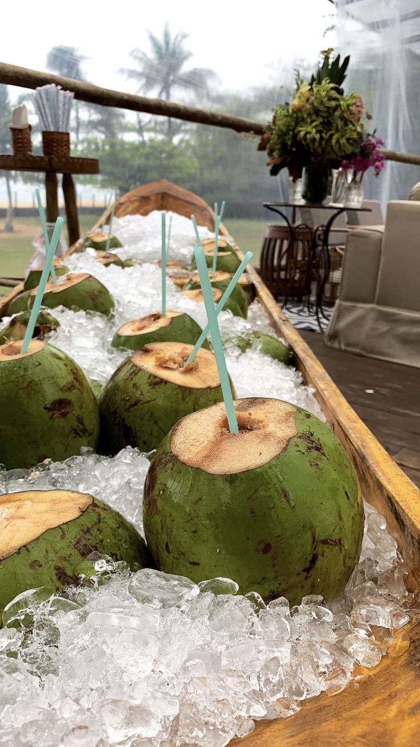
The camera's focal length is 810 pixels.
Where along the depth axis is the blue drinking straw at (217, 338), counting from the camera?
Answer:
67.5 cm
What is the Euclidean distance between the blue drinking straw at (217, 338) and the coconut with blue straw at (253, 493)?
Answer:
13.2 cm
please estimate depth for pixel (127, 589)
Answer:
65.0 cm
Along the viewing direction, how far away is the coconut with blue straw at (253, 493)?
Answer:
65.5 cm
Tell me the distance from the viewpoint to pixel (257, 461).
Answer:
66.1 cm
